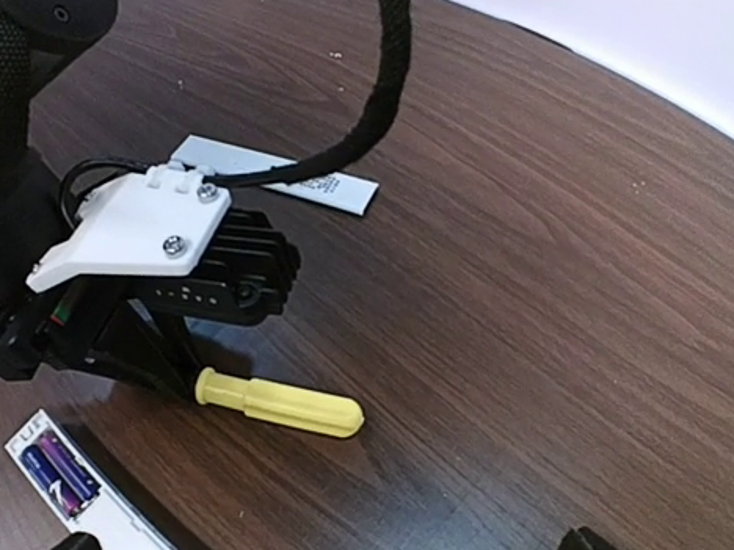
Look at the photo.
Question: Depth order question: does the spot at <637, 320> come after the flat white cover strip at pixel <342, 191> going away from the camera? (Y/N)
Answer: N.

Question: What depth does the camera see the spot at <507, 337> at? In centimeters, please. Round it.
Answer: Estimated at 28 centimeters.

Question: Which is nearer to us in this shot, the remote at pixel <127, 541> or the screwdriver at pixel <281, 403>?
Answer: That would be the remote.

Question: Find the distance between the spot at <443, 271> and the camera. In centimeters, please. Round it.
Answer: Estimated at 31 centimeters.

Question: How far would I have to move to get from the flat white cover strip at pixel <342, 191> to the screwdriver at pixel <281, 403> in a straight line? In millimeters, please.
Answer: My estimate is 151 millimeters.

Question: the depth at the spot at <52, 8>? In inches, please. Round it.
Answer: It's roughly 5 inches from the lens.

